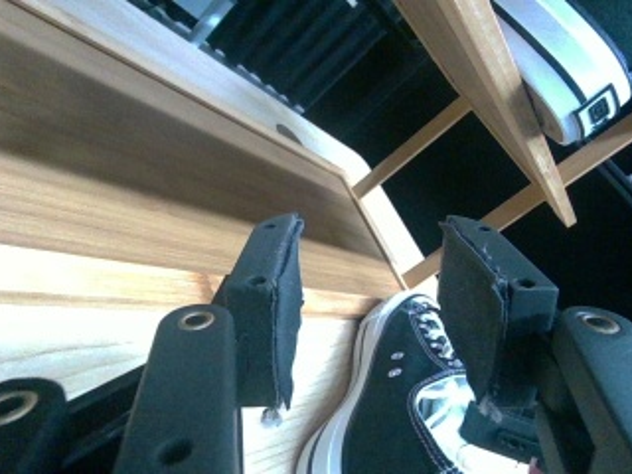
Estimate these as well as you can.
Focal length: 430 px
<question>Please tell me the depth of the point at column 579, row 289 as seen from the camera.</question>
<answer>about 1.105 m</answer>
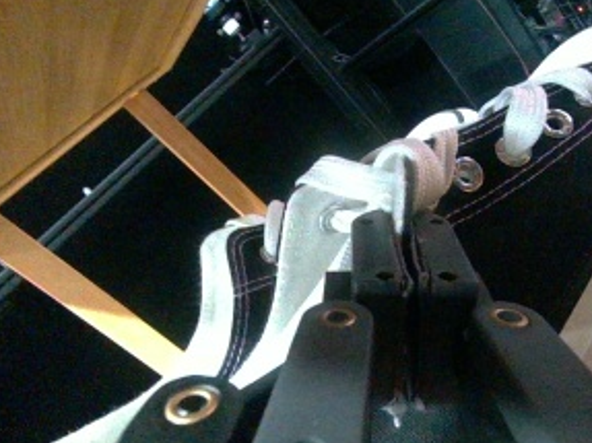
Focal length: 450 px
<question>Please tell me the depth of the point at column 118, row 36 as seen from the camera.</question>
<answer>about 0.248 m</answer>
